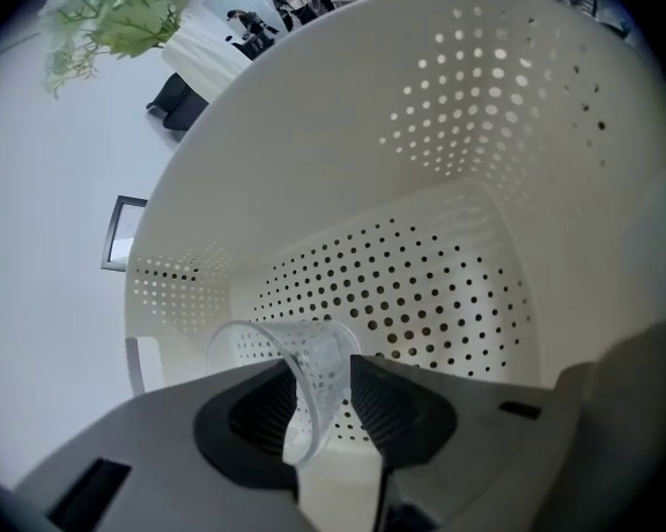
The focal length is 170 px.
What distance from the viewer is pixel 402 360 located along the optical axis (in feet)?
0.56

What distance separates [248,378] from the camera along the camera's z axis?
2.51 inches

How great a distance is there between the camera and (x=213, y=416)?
37 millimetres

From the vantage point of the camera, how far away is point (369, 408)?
74 mm

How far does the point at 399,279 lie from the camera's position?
0.19 meters

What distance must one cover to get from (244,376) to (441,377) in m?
0.09

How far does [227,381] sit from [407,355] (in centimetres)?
17.6

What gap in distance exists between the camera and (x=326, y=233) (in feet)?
0.75

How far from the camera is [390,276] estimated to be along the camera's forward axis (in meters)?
0.19

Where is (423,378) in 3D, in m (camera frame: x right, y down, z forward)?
(0.039, 0.047, 0.062)

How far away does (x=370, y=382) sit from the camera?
0.07 m

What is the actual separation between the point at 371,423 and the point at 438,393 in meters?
0.04

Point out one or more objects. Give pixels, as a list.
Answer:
- basket wall (470, 150)
- cup (316, 359)

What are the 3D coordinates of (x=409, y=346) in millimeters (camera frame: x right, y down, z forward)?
(84, 86, 172)
